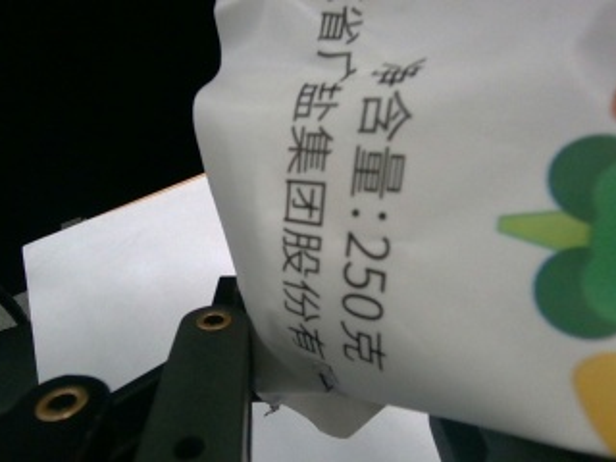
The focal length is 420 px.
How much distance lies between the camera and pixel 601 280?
0.051 metres

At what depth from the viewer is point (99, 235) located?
0.342 metres

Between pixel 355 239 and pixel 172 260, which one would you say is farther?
pixel 172 260

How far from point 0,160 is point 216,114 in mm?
884

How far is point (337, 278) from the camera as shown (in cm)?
6.6

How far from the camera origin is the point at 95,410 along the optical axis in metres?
0.059

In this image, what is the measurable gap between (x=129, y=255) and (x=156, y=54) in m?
0.582

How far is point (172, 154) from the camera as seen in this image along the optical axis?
891mm

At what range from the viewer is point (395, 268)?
0.061 m

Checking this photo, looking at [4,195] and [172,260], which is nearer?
[172,260]

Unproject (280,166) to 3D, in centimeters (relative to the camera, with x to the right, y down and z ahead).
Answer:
(-0.5, -1.1, 7.0)

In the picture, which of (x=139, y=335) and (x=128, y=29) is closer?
(x=139, y=335)

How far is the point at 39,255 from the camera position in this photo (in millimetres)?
329

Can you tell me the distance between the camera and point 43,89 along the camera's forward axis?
2.340ft

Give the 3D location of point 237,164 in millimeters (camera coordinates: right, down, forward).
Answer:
(-13, -12, 74)

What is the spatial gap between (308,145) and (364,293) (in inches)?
0.98

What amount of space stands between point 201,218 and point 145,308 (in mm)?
101

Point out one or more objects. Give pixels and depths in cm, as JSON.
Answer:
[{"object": "pouch", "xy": [472, 193], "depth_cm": 5.7}]
